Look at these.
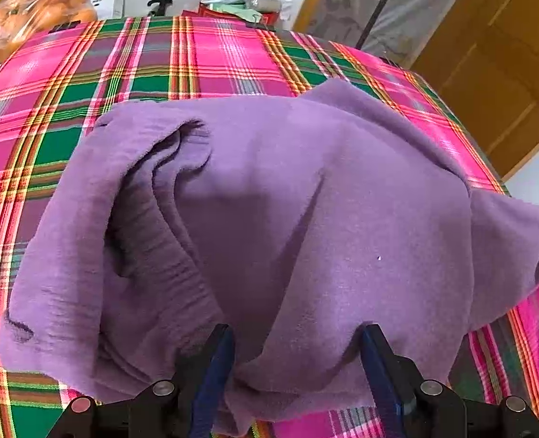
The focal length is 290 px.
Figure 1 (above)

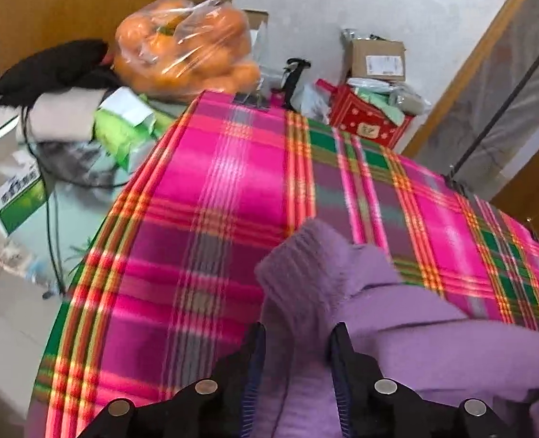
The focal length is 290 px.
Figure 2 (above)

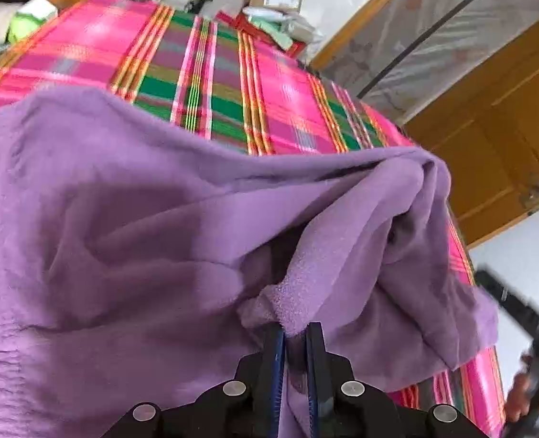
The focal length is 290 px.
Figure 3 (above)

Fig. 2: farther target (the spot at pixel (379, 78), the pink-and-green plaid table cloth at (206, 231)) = spot at pixel (379, 78)
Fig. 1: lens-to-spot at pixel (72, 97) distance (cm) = 22.0
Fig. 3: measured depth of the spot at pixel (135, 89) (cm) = 23.7
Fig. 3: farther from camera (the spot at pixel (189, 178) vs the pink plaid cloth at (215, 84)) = pink plaid cloth at (215, 84)
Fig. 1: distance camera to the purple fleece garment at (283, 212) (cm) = 14.6
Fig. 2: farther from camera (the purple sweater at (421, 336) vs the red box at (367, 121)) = red box
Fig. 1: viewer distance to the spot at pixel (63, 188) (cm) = 12.6
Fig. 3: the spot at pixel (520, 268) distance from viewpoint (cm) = 96.9
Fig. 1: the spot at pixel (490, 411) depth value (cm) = 5.2
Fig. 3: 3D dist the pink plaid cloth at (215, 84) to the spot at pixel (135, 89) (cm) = 9.7
